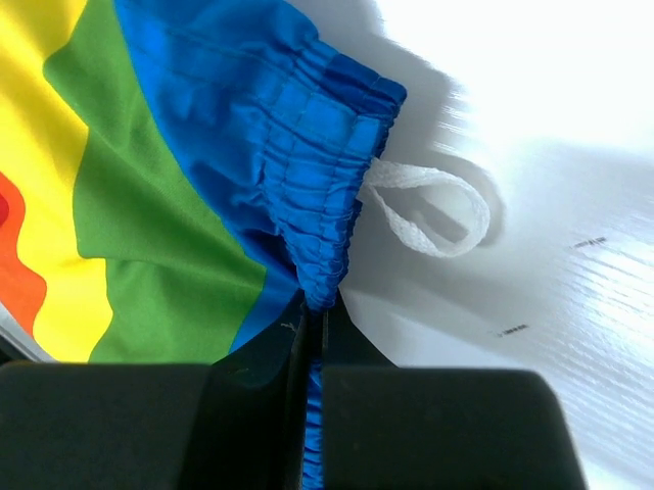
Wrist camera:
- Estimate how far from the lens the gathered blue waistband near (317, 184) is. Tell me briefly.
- Depth: 107 millimetres.
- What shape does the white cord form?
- A rounded loop
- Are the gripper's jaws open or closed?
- Closed on the fabric
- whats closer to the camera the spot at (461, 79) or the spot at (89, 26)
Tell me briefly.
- The spot at (461, 79) is closer.
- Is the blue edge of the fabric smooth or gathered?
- The blue edge of the fabric is gathered.
